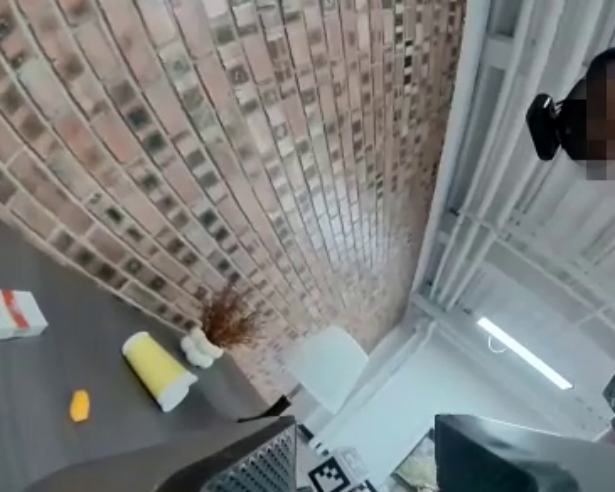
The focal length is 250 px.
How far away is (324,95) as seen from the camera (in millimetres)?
760

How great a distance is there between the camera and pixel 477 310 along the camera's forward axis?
9.504 feet

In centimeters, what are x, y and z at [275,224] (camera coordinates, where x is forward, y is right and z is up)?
(94.5, -11.7, 7.7)

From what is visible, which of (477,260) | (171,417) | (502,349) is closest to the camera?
(171,417)

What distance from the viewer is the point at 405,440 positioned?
255.7 centimetres

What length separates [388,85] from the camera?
879 mm

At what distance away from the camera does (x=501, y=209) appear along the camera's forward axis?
1.492 metres

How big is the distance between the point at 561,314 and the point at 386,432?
2568 mm

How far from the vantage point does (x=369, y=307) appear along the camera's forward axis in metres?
2.202

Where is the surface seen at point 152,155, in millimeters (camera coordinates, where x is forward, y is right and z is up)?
(567, -363, 213)

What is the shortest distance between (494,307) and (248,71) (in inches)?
132.43

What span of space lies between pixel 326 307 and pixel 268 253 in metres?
0.736

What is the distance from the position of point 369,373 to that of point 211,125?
356.3 cm

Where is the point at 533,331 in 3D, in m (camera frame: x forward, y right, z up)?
(2.135, 2.613, -0.943)

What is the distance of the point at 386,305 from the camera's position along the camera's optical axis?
2573 mm

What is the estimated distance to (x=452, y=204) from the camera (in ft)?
7.463

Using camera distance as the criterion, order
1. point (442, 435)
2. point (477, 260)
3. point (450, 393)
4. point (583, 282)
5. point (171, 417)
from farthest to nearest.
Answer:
1. point (450, 393)
2. point (477, 260)
3. point (583, 282)
4. point (171, 417)
5. point (442, 435)

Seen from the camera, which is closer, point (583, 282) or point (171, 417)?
point (171, 417)

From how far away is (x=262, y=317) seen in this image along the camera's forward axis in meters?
1.197

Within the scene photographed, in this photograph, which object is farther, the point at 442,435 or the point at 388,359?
the point at 388,359

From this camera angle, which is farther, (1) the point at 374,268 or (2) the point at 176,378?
(1) the point at 374,268

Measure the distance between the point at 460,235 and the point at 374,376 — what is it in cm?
229.0

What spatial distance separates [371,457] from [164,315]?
3.278 meters
